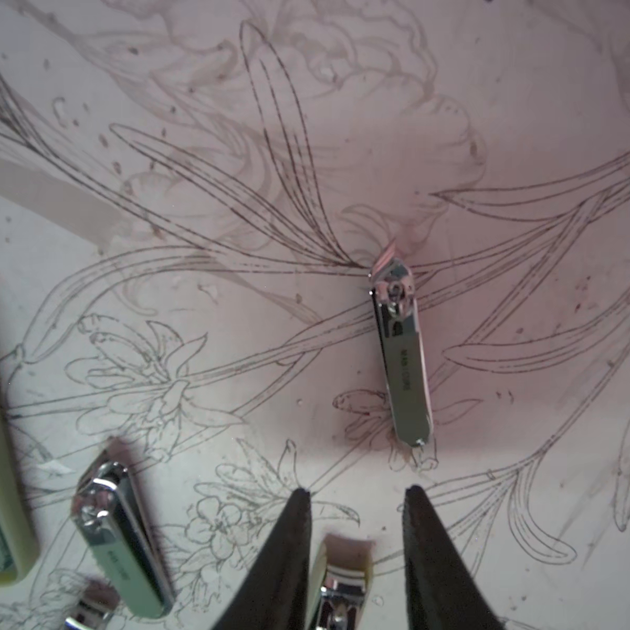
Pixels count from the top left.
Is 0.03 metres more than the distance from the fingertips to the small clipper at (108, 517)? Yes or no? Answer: no
